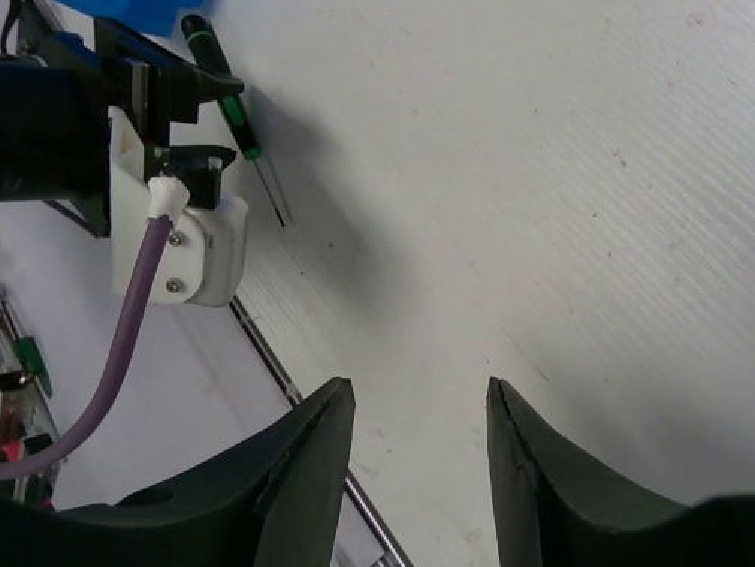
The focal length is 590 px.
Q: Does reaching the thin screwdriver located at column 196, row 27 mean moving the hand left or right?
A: left
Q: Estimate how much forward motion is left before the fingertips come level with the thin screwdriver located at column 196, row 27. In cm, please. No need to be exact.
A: 30 cm
